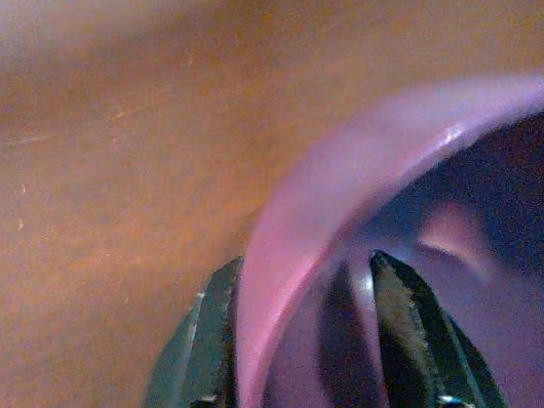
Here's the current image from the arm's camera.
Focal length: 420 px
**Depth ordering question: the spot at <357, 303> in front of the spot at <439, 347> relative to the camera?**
No

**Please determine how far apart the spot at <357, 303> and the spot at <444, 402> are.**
5.1cm

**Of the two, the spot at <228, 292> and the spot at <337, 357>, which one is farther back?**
The spot at <337, 357>

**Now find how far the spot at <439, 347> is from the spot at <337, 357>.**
4.2cm

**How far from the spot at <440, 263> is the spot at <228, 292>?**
7.3cm

